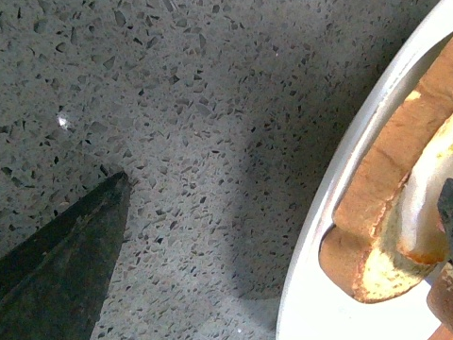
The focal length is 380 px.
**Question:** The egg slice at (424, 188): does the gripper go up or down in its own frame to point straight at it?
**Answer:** down

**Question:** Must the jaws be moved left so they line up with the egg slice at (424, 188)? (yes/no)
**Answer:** no

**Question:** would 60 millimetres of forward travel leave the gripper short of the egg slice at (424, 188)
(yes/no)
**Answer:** no

